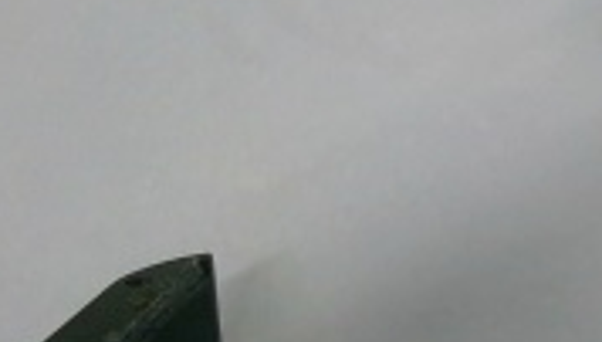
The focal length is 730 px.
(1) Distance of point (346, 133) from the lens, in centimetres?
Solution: 14 cm.
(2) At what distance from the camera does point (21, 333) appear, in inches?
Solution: 5 in.
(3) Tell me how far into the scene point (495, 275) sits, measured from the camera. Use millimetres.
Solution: 116 mm.
